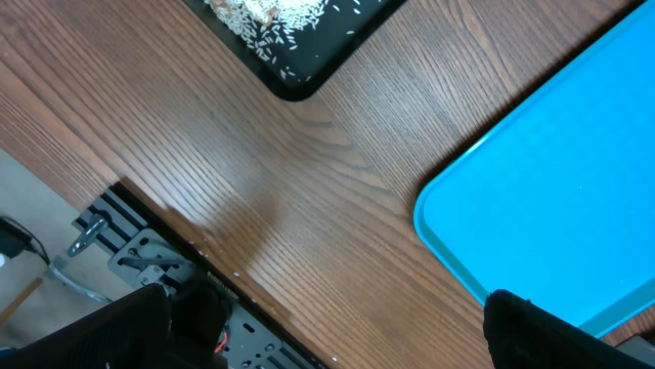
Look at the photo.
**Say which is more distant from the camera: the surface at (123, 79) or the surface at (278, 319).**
surface at (278, 319)

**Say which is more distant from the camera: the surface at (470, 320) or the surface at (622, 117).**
surface at (470, 320)

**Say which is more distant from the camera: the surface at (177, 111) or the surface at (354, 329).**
surface at (354, 329)

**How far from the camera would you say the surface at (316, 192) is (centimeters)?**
35.4

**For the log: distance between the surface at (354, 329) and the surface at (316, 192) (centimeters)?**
18.8

